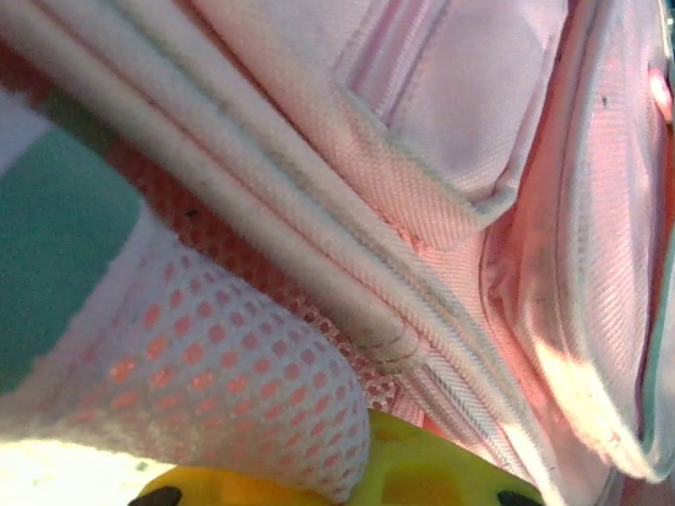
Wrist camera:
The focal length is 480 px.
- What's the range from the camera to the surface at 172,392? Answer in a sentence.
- From the viewpoint of this photo, the surface at 172,392 is 4.8 cm away.
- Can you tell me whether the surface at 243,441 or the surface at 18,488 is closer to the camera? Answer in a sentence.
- In the comparison between the surface at 243,441 and the surface at 18,488, the closer to the camera is the surface at 243,441.
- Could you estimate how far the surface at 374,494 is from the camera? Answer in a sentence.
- The distance between the lens and the surface at 374,494 is 6.1 cm.
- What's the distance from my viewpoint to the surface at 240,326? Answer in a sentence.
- The distance between the lens and the surface at 240,326 is 5.3 cm.
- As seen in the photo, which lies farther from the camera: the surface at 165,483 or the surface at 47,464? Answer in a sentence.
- Out of the surface at 165,483 and the surface at 47,464, the one further from the camera is the surface at 47,464.
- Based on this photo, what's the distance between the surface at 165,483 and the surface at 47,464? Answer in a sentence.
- The 3D distance between the surface at 165,483 and the surface at 47,464 comes to 9.4 cm.
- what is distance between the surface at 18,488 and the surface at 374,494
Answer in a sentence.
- Taking depth into account, the surface at 18,488 and the surface at 374,494 are 11.8 cm apart.
